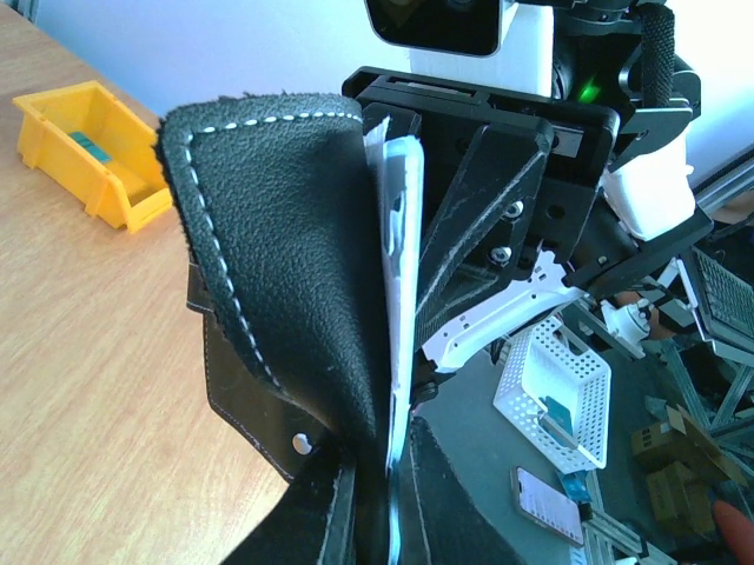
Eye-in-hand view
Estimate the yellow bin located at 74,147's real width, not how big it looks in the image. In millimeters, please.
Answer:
About 132 millimeters
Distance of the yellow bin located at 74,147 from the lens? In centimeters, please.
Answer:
About 51.8 centimeters
